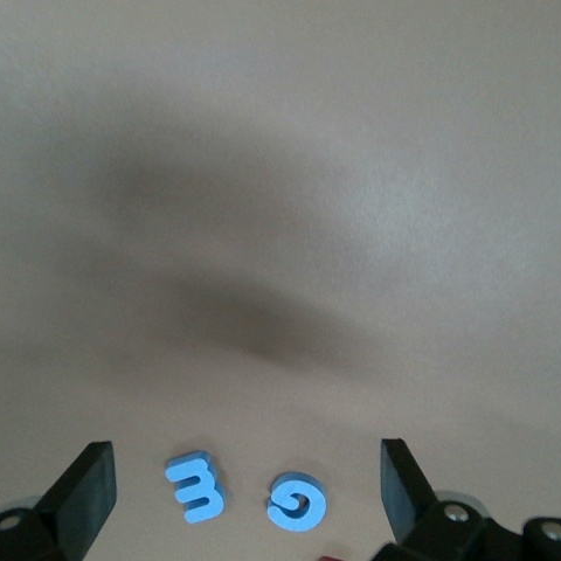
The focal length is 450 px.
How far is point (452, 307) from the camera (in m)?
0.229
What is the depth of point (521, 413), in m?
0.242
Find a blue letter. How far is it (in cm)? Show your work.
Pixel: (201, 493)
Endpoints: (183, 455), (211, 517)
Size in the image = √((211 − 183)² + (517 − 455)²) = 68 px
Physical size ≈ 3.9 cm
Depth = focal length × physical size / size in the image = 450 × 3.9 / 68 = 25.8 cm
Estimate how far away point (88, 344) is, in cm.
23.4
